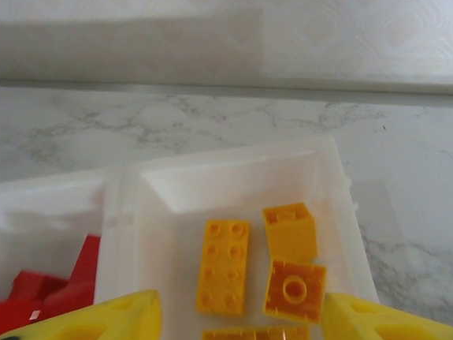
[request] Suppose the frame were flipped horizontally; would the yellow brick at (290, 226) then be leftward of the yellow lego at (221, 282)?
(A) no (B) yes
[reply] B
[request] Which direction, left or right, should a viewer glance to move from the yellow brick at (290, 226) over to the yellow lego at (221, 282) in this picture?
(A) right (B) left
[reply] B
